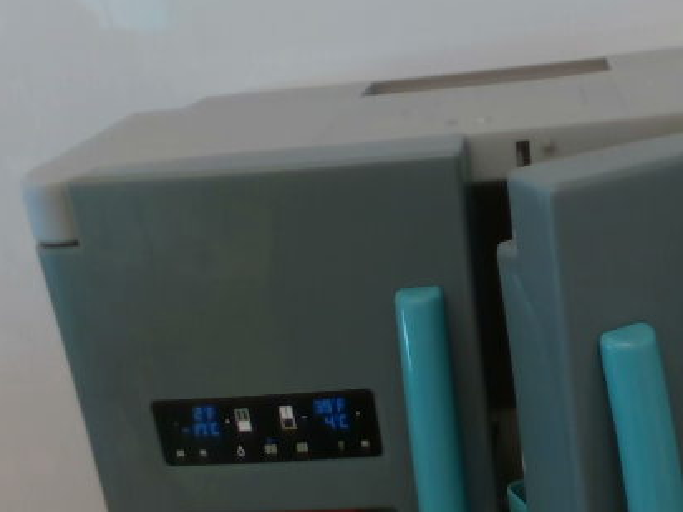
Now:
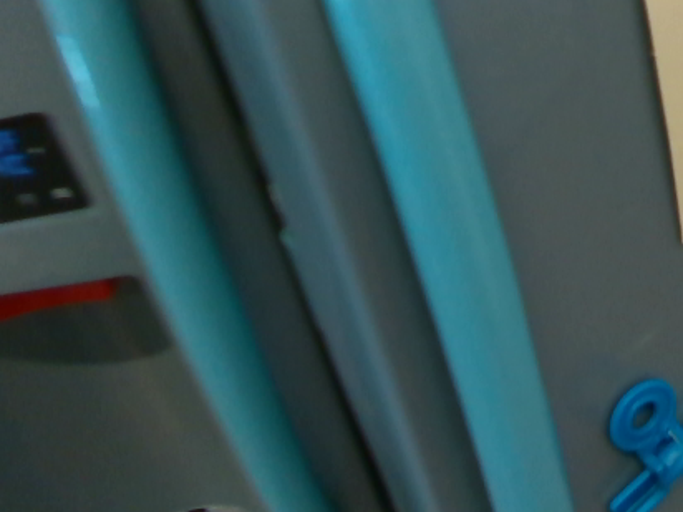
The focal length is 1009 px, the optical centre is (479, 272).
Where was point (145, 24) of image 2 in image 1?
[452, 342]
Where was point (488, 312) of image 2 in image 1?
out of view
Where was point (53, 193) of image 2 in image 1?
[361, 442]
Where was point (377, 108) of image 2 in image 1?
[622, 415]
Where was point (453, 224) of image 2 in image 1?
[657, 492]
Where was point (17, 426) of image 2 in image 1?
out of view
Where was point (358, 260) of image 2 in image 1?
[590, 509]
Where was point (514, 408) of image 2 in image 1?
out of view
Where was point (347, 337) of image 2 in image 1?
out of view
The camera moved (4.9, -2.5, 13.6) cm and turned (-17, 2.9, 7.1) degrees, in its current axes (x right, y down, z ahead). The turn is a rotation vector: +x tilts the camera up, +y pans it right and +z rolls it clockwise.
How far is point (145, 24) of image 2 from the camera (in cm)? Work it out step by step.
Match in image 1: (452, 342)
Lens distortion: small
Without the rotation = (452, 342) rotated by (17, -2.9, -7.1) degrees = (389, 45)
Shift in x = 389 − 145 = 244 px
Pixels from centre = 389 − 479 = -90 px
Depth = (focal length × move right − pixels from centre × move ahead) / shift = (1009 × 4.9 − (-90) × 13.6) / 244 = (4944.1 − (-1224)) / 244 = 6168.1 / 244 = 25.3 cm
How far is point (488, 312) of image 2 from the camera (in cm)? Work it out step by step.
Match in image 1: out of view, so can't triangulate
Depth ≈ 21.8 cm
